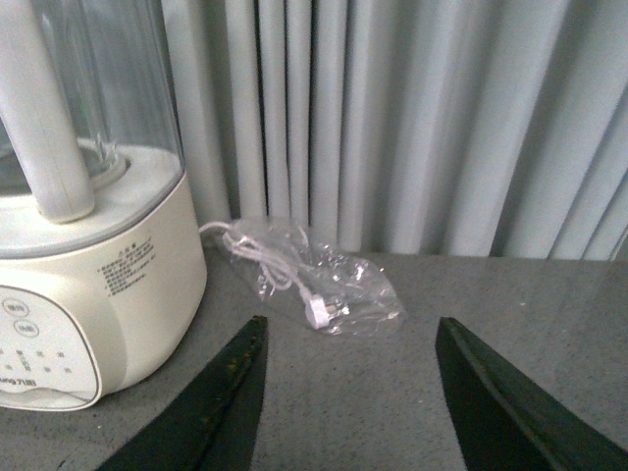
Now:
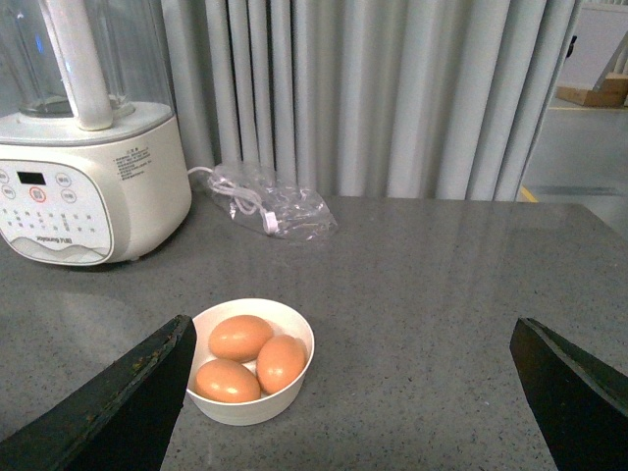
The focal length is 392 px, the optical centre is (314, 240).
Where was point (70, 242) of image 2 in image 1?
[33, 385]
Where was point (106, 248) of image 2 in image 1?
[90, 392]
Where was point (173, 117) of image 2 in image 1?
[183, 175]
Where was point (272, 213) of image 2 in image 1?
[320, 301]
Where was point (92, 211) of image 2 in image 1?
[66, 347]
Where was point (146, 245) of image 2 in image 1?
[149, 368]
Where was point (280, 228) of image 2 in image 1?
[333, 324]
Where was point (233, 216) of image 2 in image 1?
[262, 294]
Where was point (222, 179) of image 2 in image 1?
[243, 237]
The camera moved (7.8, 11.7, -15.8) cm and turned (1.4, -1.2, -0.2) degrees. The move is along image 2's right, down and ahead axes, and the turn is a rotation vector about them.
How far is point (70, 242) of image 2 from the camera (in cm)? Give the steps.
Match in image 1: (33, 385)
Lens distortion: small
Without the rotation = (33, 385) rotated by (-1.4, 1.2, 0.2) degrees = (42, 393)
Shift in y = 393 − 242 = 151 px
Pixels from centre = 393 − 240 = 153 px
Depth = (focal length × move down − pixels from centre × move ahead) ÷ shift = (392 × 11.7 − 153 × (-15.8)) ÷ 151 = (4586.4 − (-2417.4)) ÷ 151 = 7003.8 ÷ 151 = 46.4 cm
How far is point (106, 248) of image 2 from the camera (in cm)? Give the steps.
Match in image 1: (90, 392)
Lens distortion: small
Without the rotation = (90, 392) rotated by (-1.4, 1.2, 0.2) degrees = (98, 400)
Shift in y = 400 − 248 = 152 px
Pixels from centre = 400 − 240 = 160 px
Depth = (focal length × move down − pixels from centre × move ahead) ÷ shift = (392 × 11.7 − 160 × (-15.8)) ÷ 152 = (4586.4 − (-2528)) ÷ 152 = 7114.4 ÷ 152 = 46.8 cm
